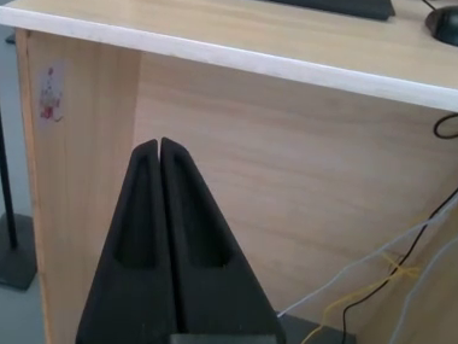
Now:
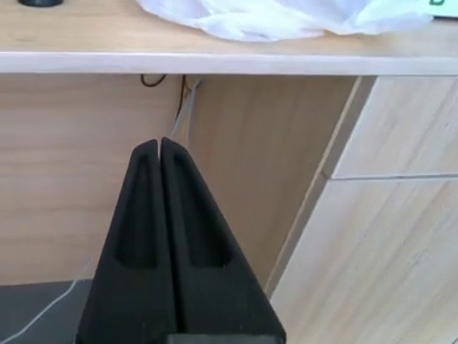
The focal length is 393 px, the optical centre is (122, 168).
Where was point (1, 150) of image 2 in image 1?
[249, 167]
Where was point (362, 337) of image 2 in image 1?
out of view
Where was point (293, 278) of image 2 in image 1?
out of view
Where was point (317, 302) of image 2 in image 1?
out of view
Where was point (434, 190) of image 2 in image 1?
out of view
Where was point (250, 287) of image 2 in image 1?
on the gripper
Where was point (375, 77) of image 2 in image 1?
out of view
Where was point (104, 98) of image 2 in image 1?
[381, 139]
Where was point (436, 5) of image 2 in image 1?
out of view
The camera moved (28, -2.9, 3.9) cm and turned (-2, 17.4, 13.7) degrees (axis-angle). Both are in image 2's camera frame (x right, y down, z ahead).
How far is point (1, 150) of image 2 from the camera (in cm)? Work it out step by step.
Same point in image 1: (249, 167)
Lens distortion: small
Without the rotation = (249, 167) rotated by (2, -17.4, -13.7) degrees = (121, 139)
Shift in x = 121 - 1 = 120 px
Pixels from centre = 121 - 122 = -1 px
Depth = (focal length · move right - pixels from centre · move ahead) / shift = (393 · 28 - (-1) · 3.9) / 120 = (11004 - (-3.9)) / 120 = 11007.9 / 120 = 91.7 cm
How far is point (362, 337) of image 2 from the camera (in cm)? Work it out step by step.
Same point in image 1: out of view, so can't triangulate
Depth by eye ≈ 68.3 cm
